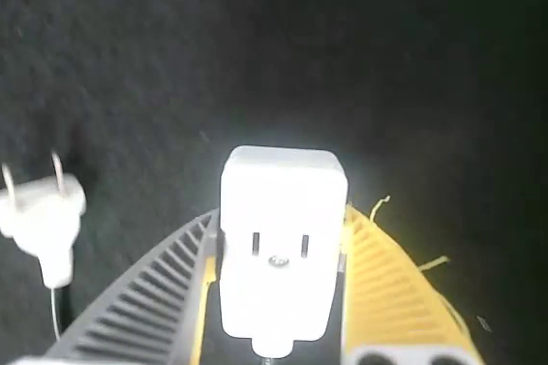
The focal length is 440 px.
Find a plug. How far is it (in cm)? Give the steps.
Pixel: (40, 212)
Edges: (15, 241), (81, 188)
Apparent size = sqrt((81 - 15)^2 + (241 - 188)^2) = 85 px
Physical size: about 2.6 cm
Depth = focal length * physical size / apparent size = 440 * 2.6 / 85 = 13.5 cm
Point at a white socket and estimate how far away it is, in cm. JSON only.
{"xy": [278, 275], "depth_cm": 11.8}
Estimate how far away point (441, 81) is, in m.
0.13
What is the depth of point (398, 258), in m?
0.11
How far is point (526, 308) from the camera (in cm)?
16.3
